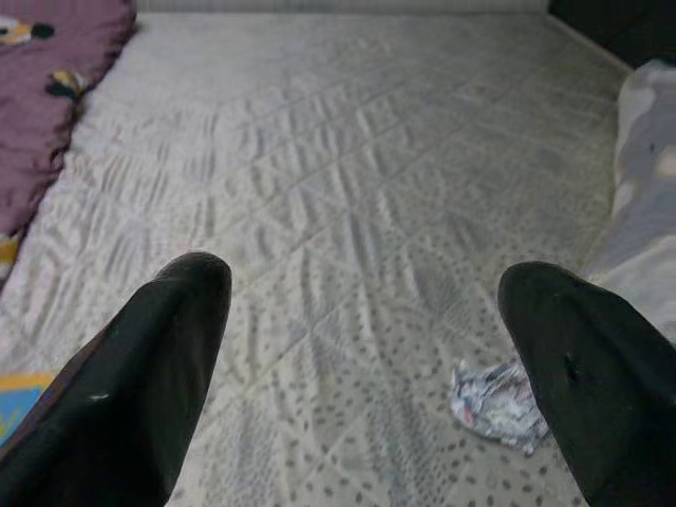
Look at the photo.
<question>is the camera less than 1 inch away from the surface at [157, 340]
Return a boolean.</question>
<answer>false</answer>
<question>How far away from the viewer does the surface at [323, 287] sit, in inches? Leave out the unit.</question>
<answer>19.7</answer>
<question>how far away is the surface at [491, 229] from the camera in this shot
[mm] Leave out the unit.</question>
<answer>585</answer>
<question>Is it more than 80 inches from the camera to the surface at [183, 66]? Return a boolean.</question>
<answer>false</answer>
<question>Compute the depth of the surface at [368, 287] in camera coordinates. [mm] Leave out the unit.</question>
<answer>504</answer>
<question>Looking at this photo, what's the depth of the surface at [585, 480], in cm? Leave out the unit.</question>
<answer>7.1</answer>
